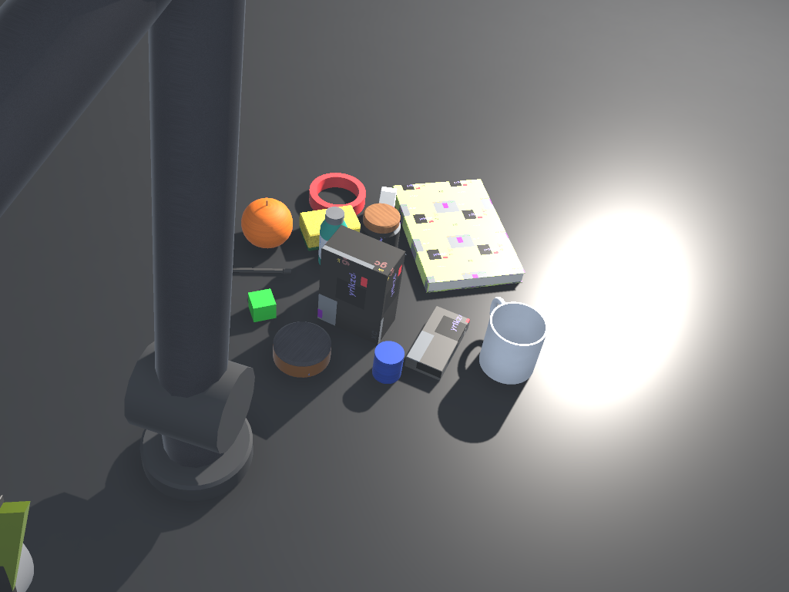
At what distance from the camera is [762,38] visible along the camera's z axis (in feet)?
6.87

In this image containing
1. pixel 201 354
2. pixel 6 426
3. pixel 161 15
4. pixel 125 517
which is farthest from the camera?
pixel 6 426

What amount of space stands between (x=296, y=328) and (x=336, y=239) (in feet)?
0.48

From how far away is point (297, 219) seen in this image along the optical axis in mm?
1459

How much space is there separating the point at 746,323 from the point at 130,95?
121.6cm

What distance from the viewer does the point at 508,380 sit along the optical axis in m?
1.25

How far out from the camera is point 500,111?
1752 mm

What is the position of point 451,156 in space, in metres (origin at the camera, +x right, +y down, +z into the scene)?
(0.111, -0.269, 1.628)

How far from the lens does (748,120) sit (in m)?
1.83

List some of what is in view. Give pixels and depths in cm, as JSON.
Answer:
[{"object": "pencil", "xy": [262, 270], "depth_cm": 135.5}, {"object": "cylinder", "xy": [387, 362], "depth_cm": 120.2}]

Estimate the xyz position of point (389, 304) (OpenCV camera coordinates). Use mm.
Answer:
(-7, 12, 1249)

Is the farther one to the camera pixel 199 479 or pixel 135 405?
pixel 199 479

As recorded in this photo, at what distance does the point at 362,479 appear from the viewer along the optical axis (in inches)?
44.10

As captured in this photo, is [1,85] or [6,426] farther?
[6,426]

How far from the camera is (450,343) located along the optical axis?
1.27 m

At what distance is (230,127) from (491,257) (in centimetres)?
70.2

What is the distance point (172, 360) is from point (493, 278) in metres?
0.62

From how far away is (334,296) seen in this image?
1.25 m
